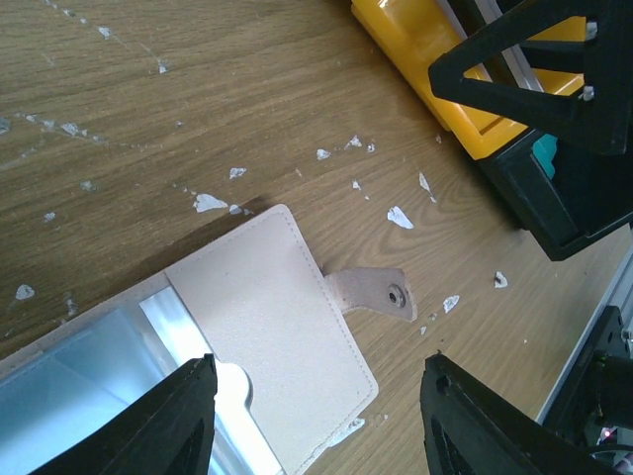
Operator: Point [311, 100] — depth?
A. 137 millimetres
B. 193 millimetres
Robot: B
Operator: Point [337, 348] — depth?
A. 343 millimetres
B. 184 millimetres
Robot: B
Operator: Point [86, 138] — depth?
A. 50 millimetres
B. 215 millimetres
C. 81 millimetres
D. 132 millimetres
Robot: D
Operator: Point [415, 178] — depth?
A. 110 millimetres
B. 514 millimetres
C. 238 millimetres
Robot: C
Operator: Point [188, 35] — depth?
A. 247 millimetres
B. 156 millimetres
Robot: B
Operator: Point [110, 167] — depth?
A. 283 millimetres
B. 136 millimetres
Robot: B
Operator: How far does the camera sit from point [443, 456]?
A. 119 millimetres
B. 83 millimetres
C. 170 millimetres
Robot: B
